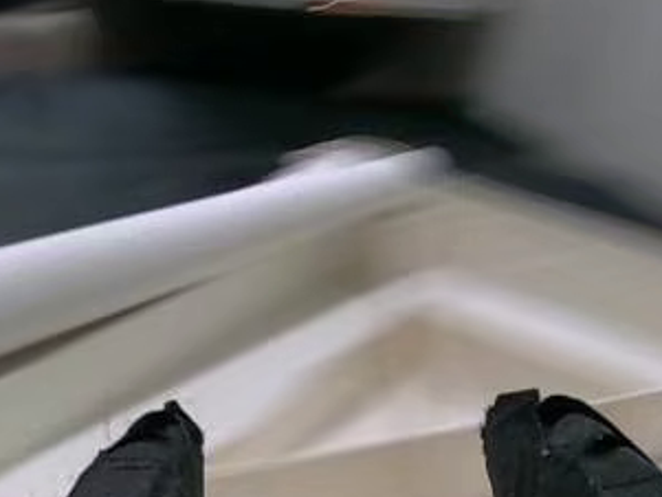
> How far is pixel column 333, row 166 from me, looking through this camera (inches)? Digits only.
15.3
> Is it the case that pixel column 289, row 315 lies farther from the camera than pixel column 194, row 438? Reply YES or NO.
YES
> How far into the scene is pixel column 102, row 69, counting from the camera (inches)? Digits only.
31.4
